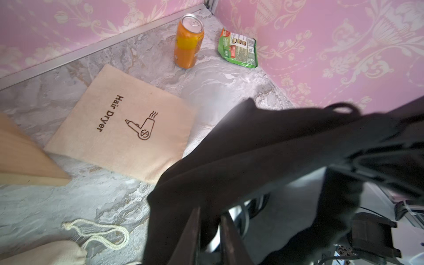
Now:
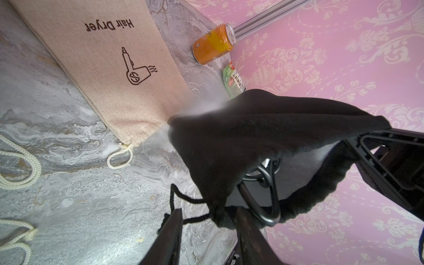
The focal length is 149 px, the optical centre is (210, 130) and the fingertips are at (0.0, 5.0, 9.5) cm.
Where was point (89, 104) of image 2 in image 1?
[128, 177]
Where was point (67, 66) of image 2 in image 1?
[104, 165]
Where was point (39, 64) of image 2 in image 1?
[93, 174]
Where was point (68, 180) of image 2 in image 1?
[144, 229]
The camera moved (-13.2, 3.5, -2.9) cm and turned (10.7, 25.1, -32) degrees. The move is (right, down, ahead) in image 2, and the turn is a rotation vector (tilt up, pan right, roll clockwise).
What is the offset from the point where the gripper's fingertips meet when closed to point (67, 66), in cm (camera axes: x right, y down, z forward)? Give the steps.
Match in image 1: (104, 165)
Lens distortion: small
With the camera's turn undone = (104, 165) rotated by (-10.7, -25.1, 32) degrees = (-75, 93)
Disparity in x = -75 - 67 = -142 px
Pixels from centre = -75 - 210 = -285 px
Depth = (focal length * move right - pixels from centre * move ahead) / disparity = (149 * (-13.2) - (-285) * (-2.9)) / (-142) = (-1966.8 - 826.5) / (-142) = -2793.3 / (-142) = 19.7 cm
Right of the camera ~ -18.9 cm
Down from the camera ~ -7.9 cm
Offset = (right, down, depth) - fingertips = (-18.9, -7.9, 19.7) - (0.0, 5.0, 9.5) = (-18.9, -12.9, 10.2) cm
Between the fingers? no
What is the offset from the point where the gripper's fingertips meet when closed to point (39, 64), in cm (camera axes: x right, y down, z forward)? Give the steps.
Match in image 1: (93, 174)
Lens distortion: small
With the camera's turn undone = (93, 174) rotated by (-10.7, -25.1, 32) degrees = (-122, 93)
Disparity in x = -122 - 39 = -161 px
Pixels from centre = -122 - 210 = -332 px
Depth = (focal length * move right - pixels from centre * move ahead) / disparity = (149 * (-13.2) - (-332) * (-2.9)) / (-161) = (-1966.8 - 962.8) / (-161) = -2929.6 / (-161) = 18.2 cm
Right of the camera ~ -20.9 cm
Down from the camera ~ -7.5 cm
Offset = (right, down, depth) - fingertips = (-20.9, -7.5, 18.2) - (0.0, 5.0, 9.5) = (-20.9, -12.5, 8.7) cm
Between the fingers? no
